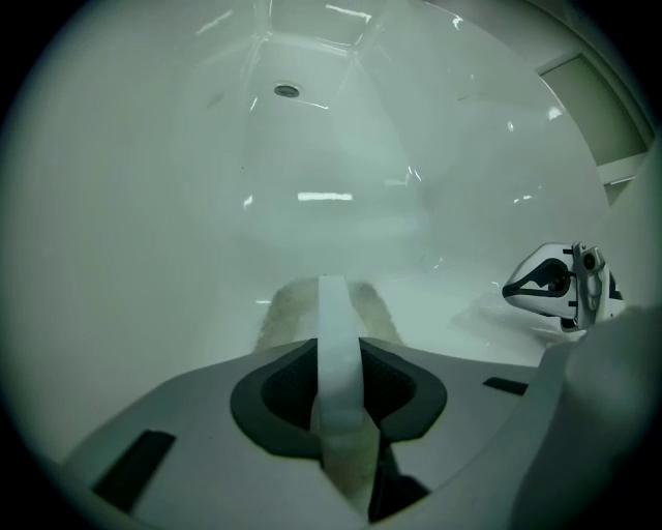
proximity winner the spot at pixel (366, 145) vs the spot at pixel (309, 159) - the spot at pixel (309, 159)
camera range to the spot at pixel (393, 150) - 37cm
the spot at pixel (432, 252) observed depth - 36cm
